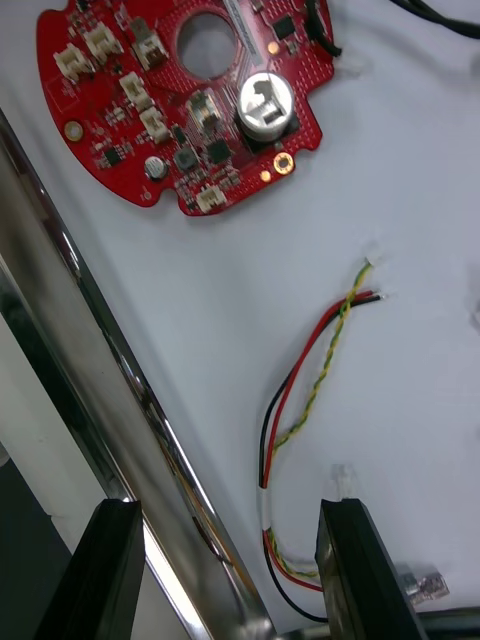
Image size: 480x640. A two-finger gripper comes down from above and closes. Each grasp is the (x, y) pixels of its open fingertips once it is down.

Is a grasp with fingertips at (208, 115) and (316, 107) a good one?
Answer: Yes

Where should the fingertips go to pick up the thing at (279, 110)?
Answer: [[200, 102], [323, 124]]

